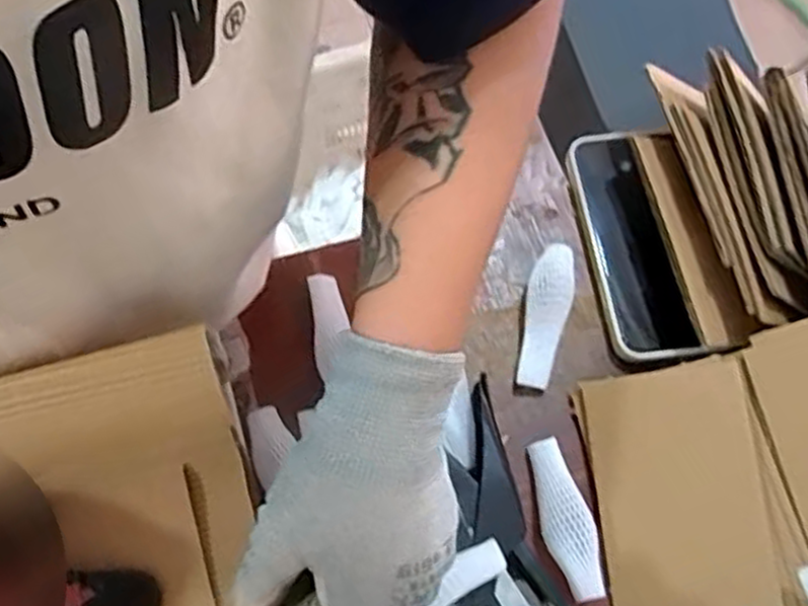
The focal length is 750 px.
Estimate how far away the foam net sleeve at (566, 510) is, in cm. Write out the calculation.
Endpoints: (537, 441), (594, 601)
Actual span ≈ 9.1 cm
Span in the image = √((594 - 537)² + (601 - 441)²) = 170 px
Distance from the camera = focal length · actual span / span in the image = 750 · 9.1 / 170 = 40.1 cm
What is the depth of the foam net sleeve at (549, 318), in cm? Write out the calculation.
Endpoints: (561, 242), (523, 394)
Actual span ≈ 9.2 cm
Span in the image = √((561 - 523)² + (394 - 242)²) = 157 px
Distance from the camera = focal length · actual span / span in the image = 750 · 9.2 / 157 = 43.9 cm
